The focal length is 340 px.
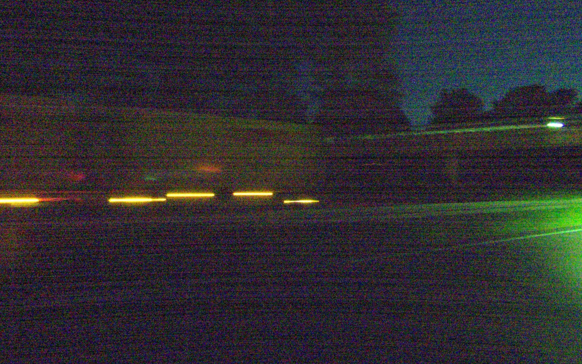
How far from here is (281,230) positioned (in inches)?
254

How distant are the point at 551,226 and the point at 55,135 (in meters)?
15.5

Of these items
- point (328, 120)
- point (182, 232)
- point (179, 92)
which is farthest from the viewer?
point (328, 120)

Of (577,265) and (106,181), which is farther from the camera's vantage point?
(106,181)

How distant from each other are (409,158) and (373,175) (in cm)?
2980

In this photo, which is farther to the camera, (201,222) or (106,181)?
(106,181)

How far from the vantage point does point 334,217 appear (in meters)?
7.02

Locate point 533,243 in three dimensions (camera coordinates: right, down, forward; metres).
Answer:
(5.30, 1.30, 7.42)

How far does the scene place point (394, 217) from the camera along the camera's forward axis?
25.6 ft

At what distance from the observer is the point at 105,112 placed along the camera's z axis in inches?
466

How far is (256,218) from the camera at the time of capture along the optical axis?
6.25 meters

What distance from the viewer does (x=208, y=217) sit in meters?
5.75

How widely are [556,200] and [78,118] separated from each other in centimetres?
1607

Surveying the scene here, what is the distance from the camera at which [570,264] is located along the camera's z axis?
5770 mm

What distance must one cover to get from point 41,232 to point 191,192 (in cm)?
857

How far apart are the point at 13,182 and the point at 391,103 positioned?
2317cm

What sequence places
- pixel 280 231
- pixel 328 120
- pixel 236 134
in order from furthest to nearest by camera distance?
pixel 328 120 > pixel 236 134 > pixel 280 231

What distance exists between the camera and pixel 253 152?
14.4m

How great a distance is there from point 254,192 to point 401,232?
8.32 metres

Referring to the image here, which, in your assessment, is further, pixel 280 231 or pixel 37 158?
pixel 37 158

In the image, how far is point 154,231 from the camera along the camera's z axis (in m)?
5.38

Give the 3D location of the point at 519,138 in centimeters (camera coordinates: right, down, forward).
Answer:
(2248, -408, 3320)

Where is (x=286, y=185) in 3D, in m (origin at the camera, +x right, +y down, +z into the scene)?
(-0.20, 0.15, 15.18)
